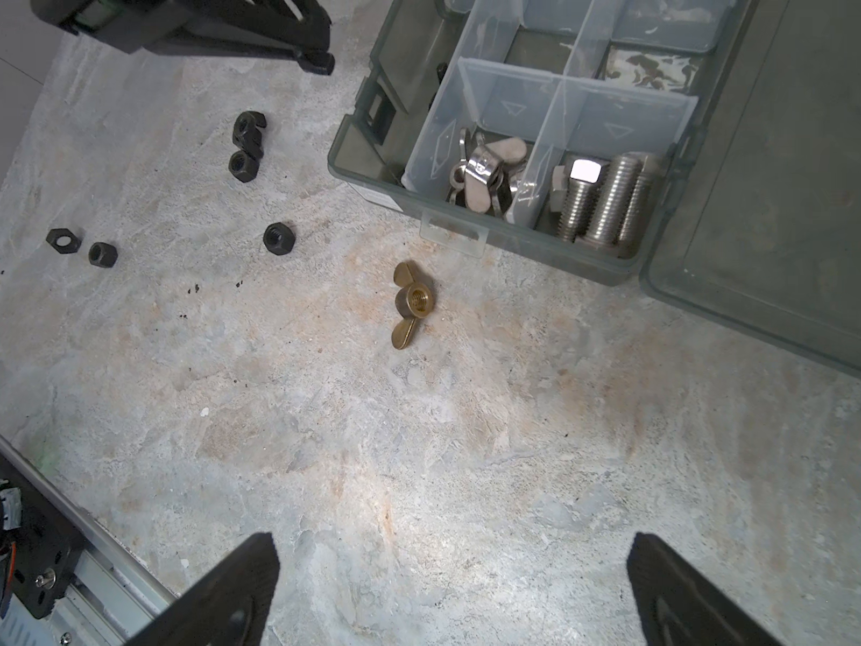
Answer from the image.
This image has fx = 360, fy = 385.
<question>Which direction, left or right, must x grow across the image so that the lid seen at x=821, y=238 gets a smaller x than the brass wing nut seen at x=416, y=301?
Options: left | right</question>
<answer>left</answer>
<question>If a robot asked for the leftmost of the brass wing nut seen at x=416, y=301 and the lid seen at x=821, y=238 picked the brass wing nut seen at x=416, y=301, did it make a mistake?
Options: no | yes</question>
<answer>no</answer>
